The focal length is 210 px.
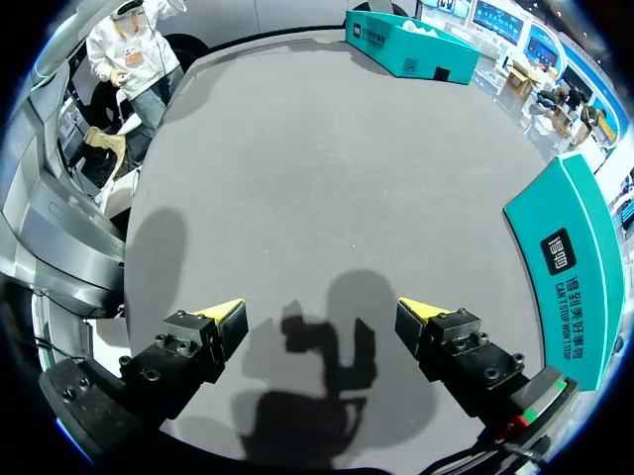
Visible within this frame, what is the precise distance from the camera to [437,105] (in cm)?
35.6

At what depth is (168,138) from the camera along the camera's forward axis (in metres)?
0.34

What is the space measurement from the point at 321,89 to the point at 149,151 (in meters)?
0.41

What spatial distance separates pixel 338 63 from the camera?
438mm

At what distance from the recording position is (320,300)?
0.21 metres

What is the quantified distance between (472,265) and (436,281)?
0.06 m

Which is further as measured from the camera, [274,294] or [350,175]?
[350,175]

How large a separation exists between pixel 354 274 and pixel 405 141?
23.2 centimetres

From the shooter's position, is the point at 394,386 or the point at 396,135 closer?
the point at 394,386

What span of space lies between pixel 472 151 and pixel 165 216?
531 mm

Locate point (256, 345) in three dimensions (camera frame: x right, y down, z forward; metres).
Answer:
(-0.068, 0.124, 0.187)

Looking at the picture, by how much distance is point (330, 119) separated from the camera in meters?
0.33

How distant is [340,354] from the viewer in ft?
0.60

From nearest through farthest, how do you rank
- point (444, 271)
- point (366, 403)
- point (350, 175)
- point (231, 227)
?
point (366, 403), point (444, 271), point (231, 227), point (350, 175)

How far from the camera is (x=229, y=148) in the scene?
0.997 feet

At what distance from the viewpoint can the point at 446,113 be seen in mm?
345

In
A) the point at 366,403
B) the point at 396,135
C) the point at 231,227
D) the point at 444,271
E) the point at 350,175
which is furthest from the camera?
the point at 396,135

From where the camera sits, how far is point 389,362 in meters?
0.18

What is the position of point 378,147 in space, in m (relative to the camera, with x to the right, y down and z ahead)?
(0.087, -0.121, 0.294)

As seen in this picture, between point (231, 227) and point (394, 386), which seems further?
point (231, 227)

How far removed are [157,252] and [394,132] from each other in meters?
0.41

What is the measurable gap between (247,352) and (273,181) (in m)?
0.21

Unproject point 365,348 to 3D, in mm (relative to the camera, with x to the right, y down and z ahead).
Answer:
(44, 123, 185)
